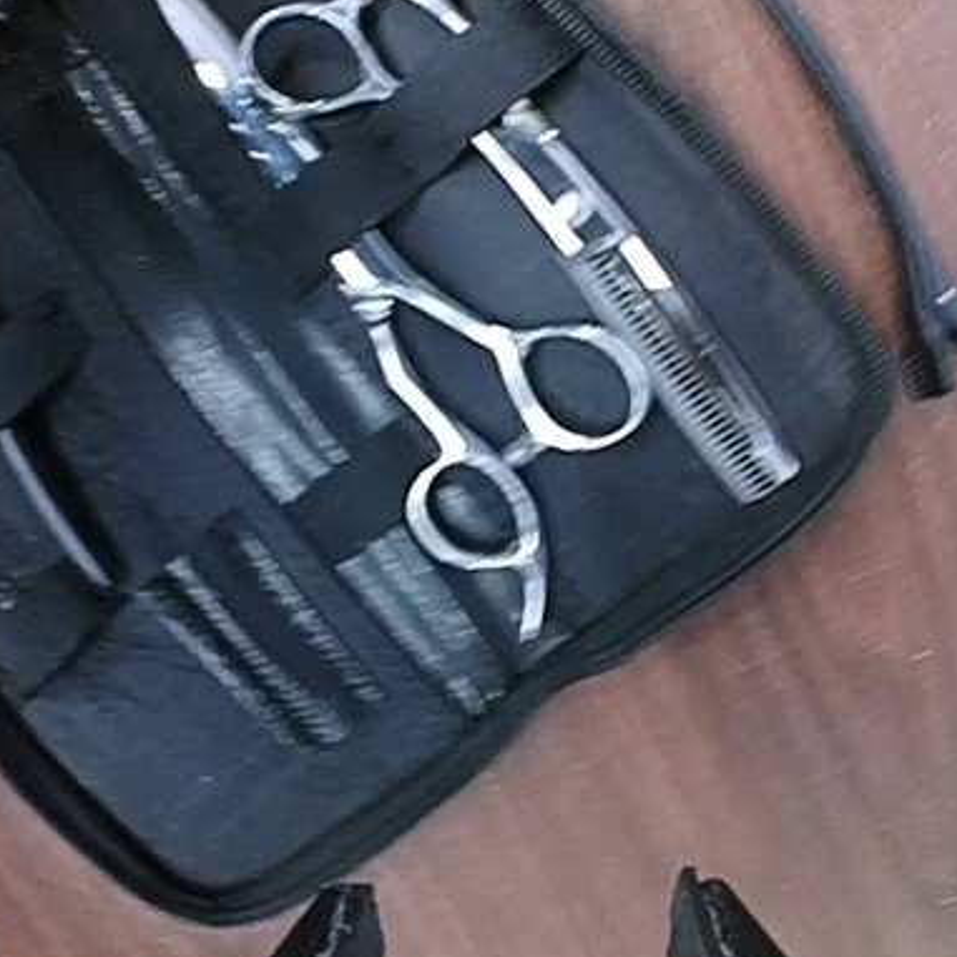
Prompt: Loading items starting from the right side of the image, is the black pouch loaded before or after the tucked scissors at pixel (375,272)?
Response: after

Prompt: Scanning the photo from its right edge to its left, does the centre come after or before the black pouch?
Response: before

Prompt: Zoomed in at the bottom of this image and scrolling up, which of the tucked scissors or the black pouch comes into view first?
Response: the black pouch

